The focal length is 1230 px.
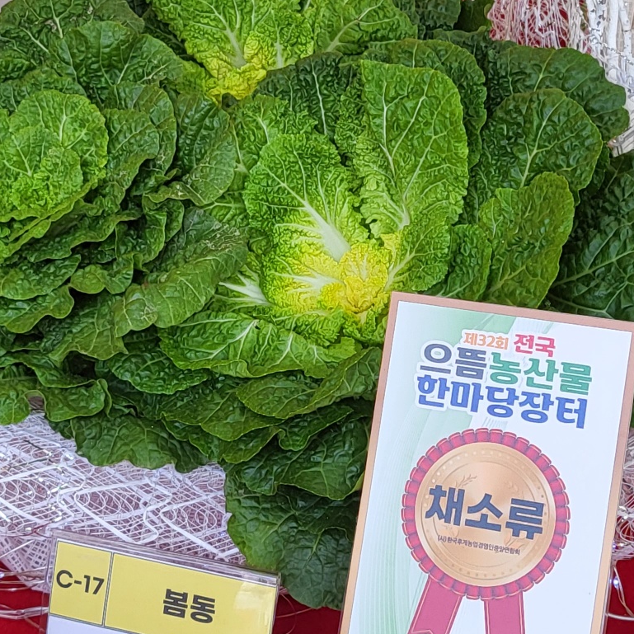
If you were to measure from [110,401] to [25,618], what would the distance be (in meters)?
0.24

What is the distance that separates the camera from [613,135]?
888 millimetres

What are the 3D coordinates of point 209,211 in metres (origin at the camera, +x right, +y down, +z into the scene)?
(-0.08, -0.08, 0.87)

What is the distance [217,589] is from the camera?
2.71ft

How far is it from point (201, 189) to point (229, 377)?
0.13m

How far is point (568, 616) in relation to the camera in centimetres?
75

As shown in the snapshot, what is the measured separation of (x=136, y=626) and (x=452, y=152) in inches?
15.3

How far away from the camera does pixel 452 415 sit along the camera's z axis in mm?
758

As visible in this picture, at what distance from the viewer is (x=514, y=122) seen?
34.0 inches

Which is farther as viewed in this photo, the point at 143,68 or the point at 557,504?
the point at 143,68

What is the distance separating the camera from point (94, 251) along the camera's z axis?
852 millimetres

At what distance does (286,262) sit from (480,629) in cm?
28

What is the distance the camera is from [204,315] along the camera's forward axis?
850 millimetres

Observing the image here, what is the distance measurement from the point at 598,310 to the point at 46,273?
374mm

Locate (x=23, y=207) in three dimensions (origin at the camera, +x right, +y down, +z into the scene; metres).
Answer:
(-0.20, -0.07, 0.82)

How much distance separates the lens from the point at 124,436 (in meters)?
0.83

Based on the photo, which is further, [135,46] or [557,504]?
[135,46]

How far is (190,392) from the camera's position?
857 millimetres

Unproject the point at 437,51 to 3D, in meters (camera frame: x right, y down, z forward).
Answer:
(0.09, -0.19, 0.86)

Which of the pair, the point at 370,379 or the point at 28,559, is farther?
the point at 28,559

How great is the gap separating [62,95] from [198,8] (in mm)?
191
